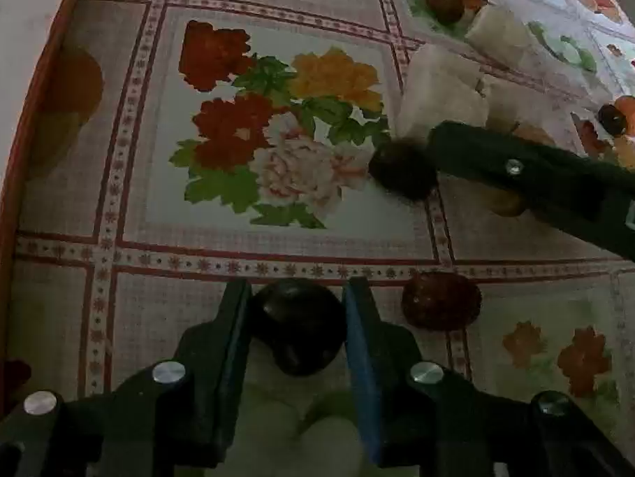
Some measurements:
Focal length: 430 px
- Check whether the dark round fruit located at (295, 314) measures more than 4 centimetres from side to side.
- no
- Report the depth value at the dark round fruit located at (295, 314). Round it.
- around 11 centimetres
